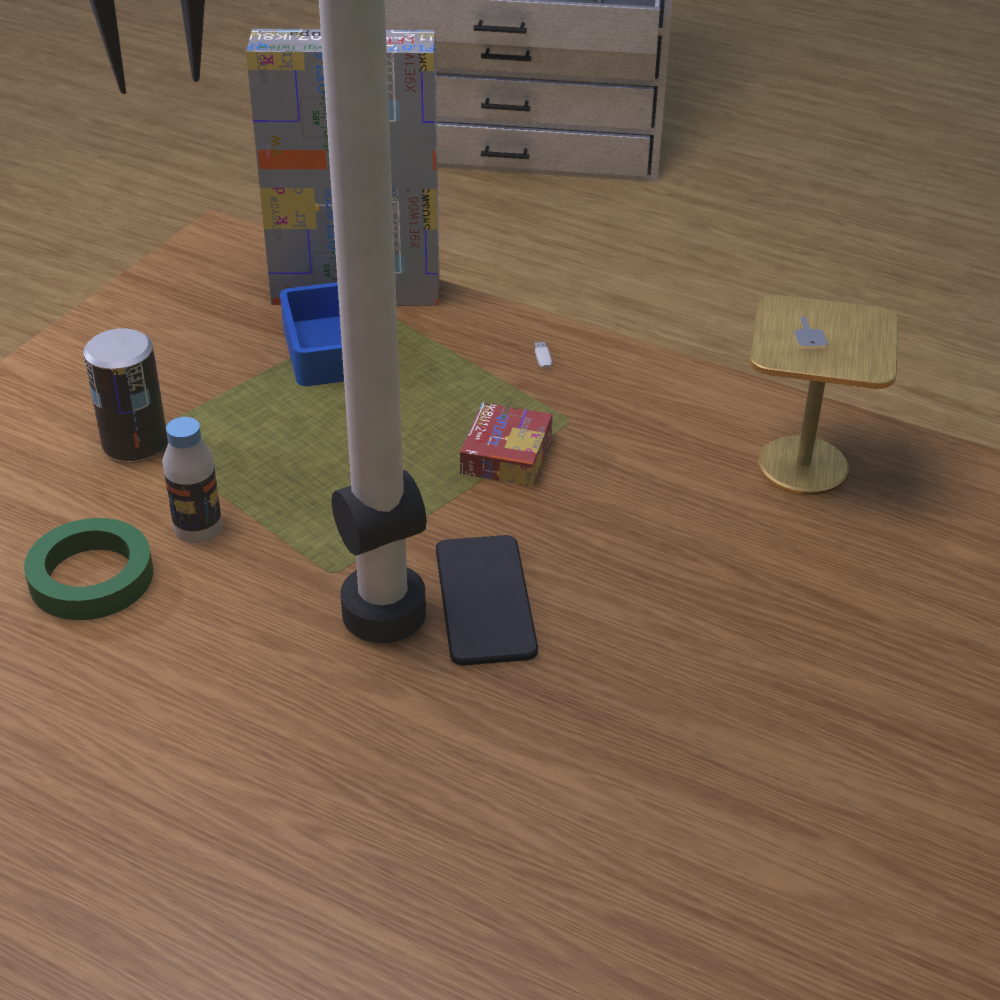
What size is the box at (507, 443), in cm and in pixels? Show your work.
True span ~ 8.1 cm
Edges: (466, 437), (545, 450)
Span in pixels = sqrt((545 - 466)**2 + (450 - 437)**2) = 80 px
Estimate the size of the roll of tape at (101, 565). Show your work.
True span ~ 10.9 cm
Edges: (27, 581), (150, 556)
Span in pixels = sqrt((150 - 27)**2 + (581 - 556)**2) = 126 px
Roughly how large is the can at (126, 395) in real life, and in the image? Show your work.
True span ~ 13.4 cm
Edges: (114, 329), (139, 461)
Span in pixels = sqrt((139 - 114)**2 + (461 - 329)**2) = 134 px
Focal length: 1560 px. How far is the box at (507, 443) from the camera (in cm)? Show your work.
Depth = focal length * true span / span in pixels = 1560 * 8.1 / 80 = 157.9 cm
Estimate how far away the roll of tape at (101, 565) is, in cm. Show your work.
Depth = focal length * true span / span in pixels = 1560 * 10.9 / 126 = 135.0 cm
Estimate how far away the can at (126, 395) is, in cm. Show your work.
Depth = focal length * true span / span in pixels = 1560 * 13.4 / 134 = 156.0 cm
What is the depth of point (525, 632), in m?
1.375
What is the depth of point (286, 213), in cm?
170.9
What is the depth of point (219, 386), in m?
1.665
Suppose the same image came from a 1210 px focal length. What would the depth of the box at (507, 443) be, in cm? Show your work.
Depth = focal length * true span / span in pixels = 1210 * 8.1 / 80 = 122.5 cm
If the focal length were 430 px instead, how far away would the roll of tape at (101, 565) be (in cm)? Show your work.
Depth = focal length * true span / span in pixels = 430 * 10.9 / 126 = 37.2 cm
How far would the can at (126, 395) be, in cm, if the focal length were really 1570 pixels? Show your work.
Depth = focal length * true span / span in pixels = 1570 * 13.4 / 134 = 157.0 cm
